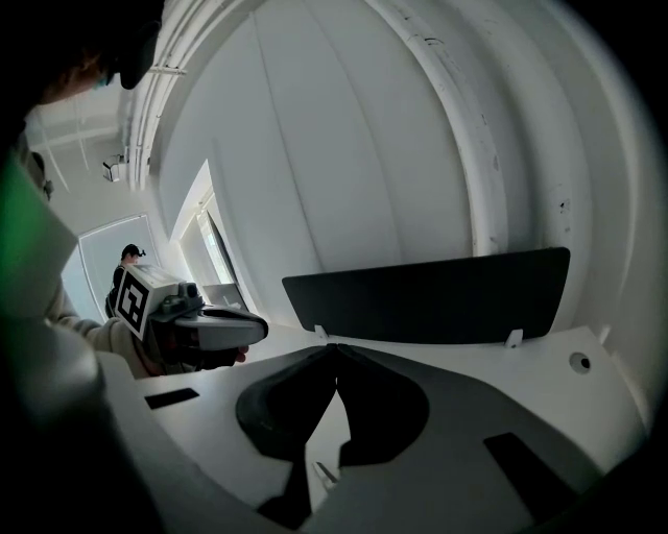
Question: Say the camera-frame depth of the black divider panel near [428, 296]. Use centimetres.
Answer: Roughly 32.3 centimetres from the viewpoint.

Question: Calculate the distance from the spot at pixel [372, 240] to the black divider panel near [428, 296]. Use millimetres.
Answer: Roughly 233 millimetres.

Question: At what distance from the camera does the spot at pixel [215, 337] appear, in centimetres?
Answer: The camera is 13.4 centimetres from the spot at pixel [215, 337].

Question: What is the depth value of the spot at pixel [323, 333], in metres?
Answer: It's about 0.546 metres away.

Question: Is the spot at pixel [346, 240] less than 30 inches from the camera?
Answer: yep

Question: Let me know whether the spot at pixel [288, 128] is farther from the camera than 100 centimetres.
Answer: nope

